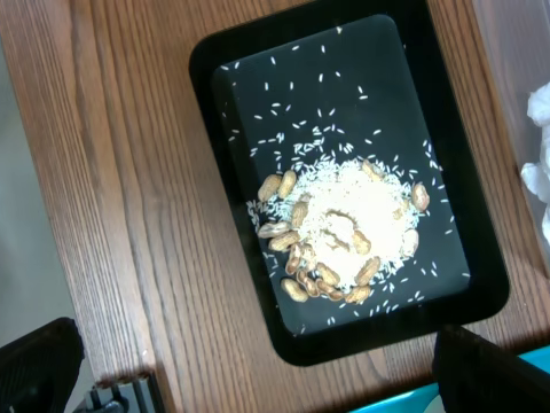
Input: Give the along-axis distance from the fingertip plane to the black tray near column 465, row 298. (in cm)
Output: Approximately 17.7 centimeters
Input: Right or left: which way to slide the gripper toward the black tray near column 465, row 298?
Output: Right
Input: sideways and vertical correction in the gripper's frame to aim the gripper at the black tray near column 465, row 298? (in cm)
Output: 17.6 centimeters to the right, 13.5 centimeters down
